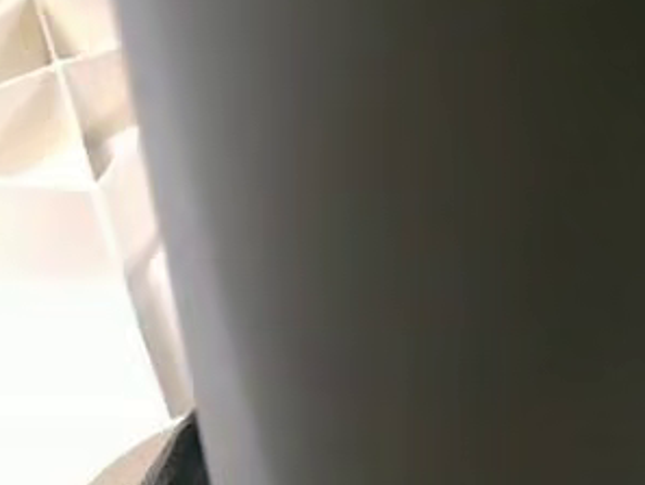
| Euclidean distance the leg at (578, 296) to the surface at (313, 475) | 2 centimetres. |
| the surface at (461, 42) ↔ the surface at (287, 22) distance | 1 centimetre. |
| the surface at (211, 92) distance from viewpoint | 5 centimetres. |
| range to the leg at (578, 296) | 5 centimetres. |
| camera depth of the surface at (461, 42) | 4 centimetres. |
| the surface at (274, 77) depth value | 5 centimetres. |
